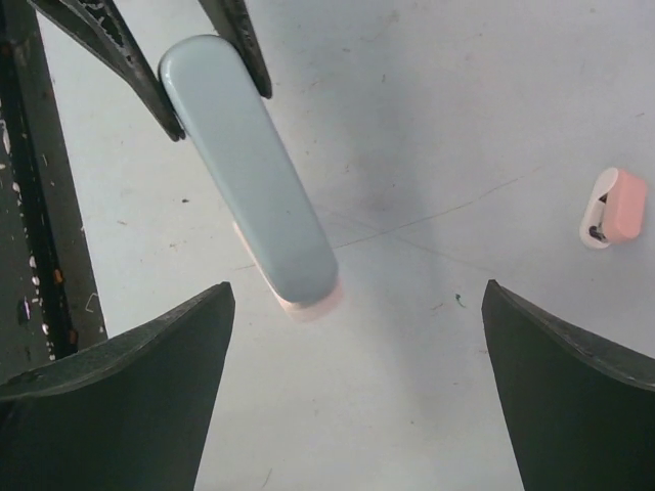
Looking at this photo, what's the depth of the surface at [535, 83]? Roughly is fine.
About 0.37m.
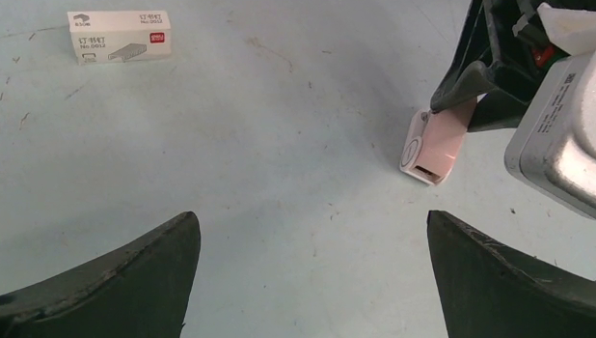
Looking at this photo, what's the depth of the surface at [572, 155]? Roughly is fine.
About 0.11m.
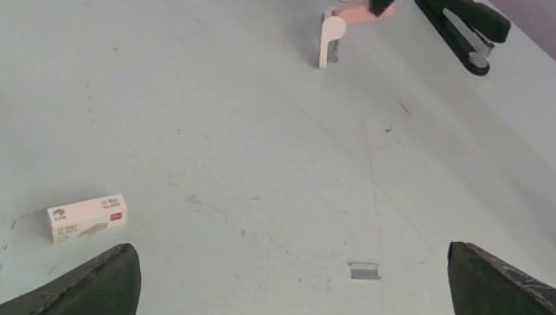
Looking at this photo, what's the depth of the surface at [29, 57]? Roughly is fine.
About 0.50m.
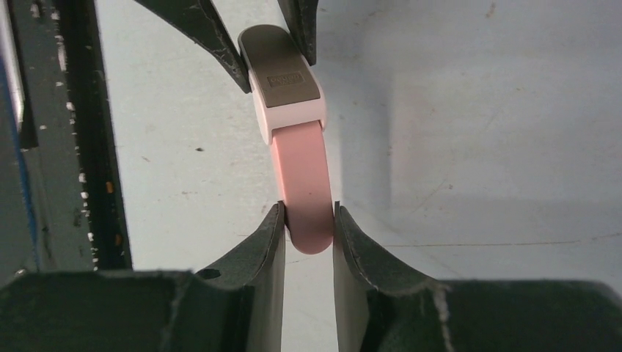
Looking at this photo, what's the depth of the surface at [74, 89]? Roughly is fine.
About 0.23m.
